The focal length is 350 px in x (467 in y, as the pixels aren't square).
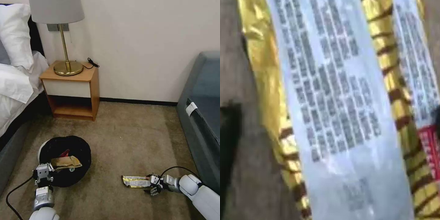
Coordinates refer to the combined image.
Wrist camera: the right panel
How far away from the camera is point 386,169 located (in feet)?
0.418

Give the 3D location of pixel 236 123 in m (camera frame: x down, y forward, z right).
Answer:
(0.004, 0.119, -0.032)

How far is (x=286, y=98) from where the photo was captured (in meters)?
0.126

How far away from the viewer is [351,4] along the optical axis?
135mm

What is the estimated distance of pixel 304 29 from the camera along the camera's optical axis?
132mm

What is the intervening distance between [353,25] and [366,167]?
0.040 metres

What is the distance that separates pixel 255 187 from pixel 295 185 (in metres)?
0.015

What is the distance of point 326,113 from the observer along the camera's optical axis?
0.127m

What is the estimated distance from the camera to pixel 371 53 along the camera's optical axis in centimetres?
13.3

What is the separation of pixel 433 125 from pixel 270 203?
65 mm

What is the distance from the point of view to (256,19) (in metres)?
0.129

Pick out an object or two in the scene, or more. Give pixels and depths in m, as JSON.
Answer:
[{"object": "wrapper", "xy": [348, 109], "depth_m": 0.129}]

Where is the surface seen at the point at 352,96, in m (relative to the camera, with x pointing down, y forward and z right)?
(-0.004, 0.129, 0.008)

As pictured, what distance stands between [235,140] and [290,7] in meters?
0.043

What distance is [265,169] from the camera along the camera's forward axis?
126 millimetres
